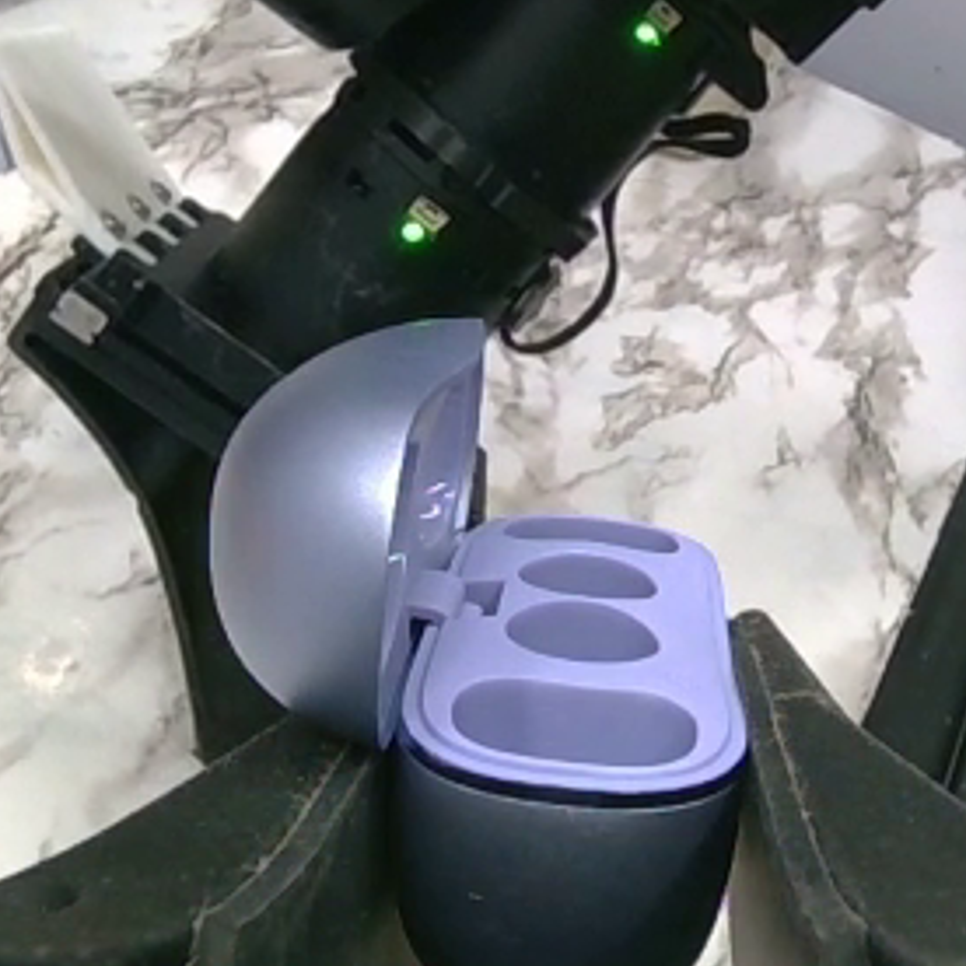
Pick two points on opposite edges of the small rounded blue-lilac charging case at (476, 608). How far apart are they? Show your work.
Real span ≈ 5.4 cm
Edges: (323, 353), (689, 963)
Apparent span = sqrt((689 - 323)^2 + (963 - 353)^2) = 711 px
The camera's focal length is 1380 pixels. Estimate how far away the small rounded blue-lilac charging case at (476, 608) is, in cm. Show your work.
Distance from the camera = focal length * real span / apparent span = 1380 * 5.4 / 711 = 10.5 cm
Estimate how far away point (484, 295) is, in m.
0.280
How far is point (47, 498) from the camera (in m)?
0.380
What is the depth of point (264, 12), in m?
0.598
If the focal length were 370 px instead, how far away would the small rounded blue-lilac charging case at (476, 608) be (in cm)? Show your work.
Distance from the camera = focal length * real span / apparent span = 370 * 5.4 / 711 = 2.8 cm
